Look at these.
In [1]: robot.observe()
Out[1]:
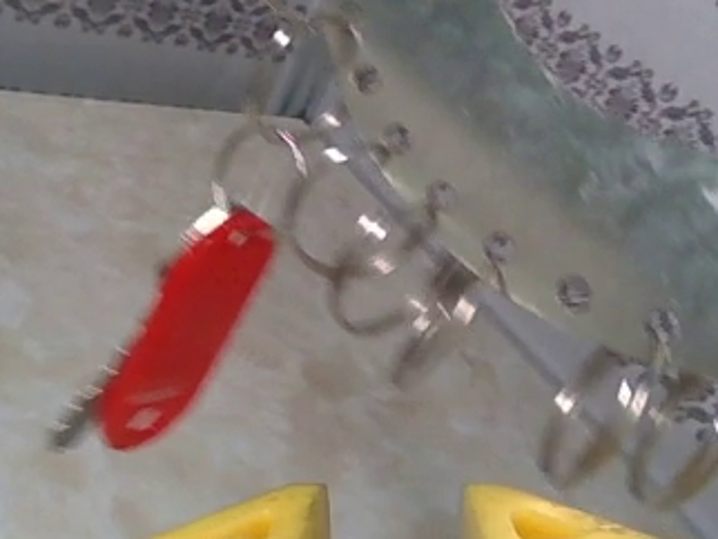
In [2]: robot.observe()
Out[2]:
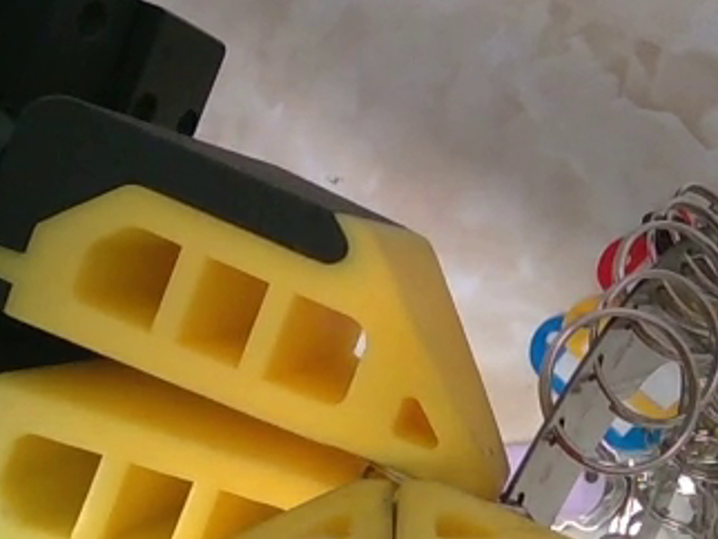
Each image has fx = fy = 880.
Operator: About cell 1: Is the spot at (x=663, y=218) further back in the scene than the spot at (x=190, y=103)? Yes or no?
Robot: no
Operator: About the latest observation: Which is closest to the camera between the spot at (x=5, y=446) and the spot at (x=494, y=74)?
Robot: the spot at (x=5, y=446)
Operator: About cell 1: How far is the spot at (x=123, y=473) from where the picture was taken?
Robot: around 45.9 centimetres
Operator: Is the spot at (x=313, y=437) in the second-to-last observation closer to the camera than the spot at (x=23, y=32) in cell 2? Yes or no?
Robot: no
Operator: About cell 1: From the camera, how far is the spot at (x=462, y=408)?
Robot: around 62.7 centimetres
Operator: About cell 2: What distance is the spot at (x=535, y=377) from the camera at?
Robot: around 26.7 centimetres
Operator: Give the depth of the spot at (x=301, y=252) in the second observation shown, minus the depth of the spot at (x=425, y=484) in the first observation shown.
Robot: -44.6 centimetres
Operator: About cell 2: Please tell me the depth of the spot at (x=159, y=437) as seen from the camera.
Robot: around 10.4 centimetres
